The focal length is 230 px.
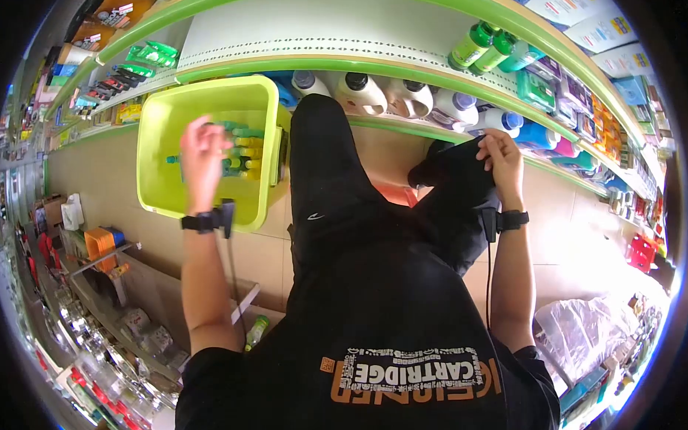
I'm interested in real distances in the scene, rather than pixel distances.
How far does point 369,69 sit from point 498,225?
1.368 ft

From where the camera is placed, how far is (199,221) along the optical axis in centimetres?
31.5

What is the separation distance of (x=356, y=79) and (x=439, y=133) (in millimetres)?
415

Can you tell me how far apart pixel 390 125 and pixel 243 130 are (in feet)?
1.73

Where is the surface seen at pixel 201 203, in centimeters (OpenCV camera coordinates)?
(-23.5, -1.8, 32.2)

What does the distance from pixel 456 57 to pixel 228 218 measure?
0.54 meters

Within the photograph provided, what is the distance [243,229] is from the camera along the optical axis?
49.9 cm

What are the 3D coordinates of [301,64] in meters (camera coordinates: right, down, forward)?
(-0.090, -0.329, 0.411)

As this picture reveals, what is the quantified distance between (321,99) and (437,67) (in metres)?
0.27

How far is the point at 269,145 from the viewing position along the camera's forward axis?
453 mm

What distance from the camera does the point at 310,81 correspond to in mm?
568

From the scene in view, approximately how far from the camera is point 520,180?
0.33 meters

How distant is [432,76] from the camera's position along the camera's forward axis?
1.310ft

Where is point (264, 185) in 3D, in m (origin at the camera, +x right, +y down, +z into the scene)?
(-0.175, -0.064, 0.474)

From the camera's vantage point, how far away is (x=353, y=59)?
1.292ft

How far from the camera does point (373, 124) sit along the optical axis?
829 mm

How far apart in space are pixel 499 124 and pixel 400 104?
0.34m

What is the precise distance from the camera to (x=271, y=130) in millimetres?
445
